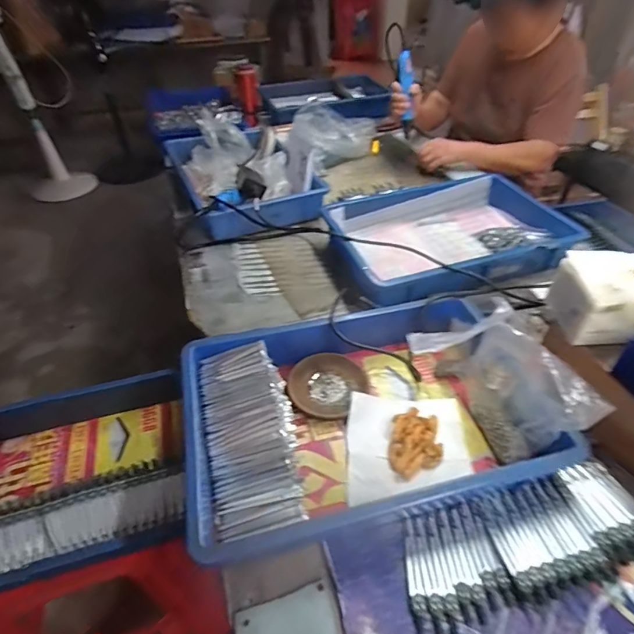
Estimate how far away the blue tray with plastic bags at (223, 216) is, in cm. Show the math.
Opposite edges: (180, 183), (327, 183)
Real size: about 35.2 cm
Size in the image = 327 - 180 = 147 px
Focal length: about 420 px
Depth = focal length * real size / size in the image = 420 * 35.2 / 147 = 100.6 cm
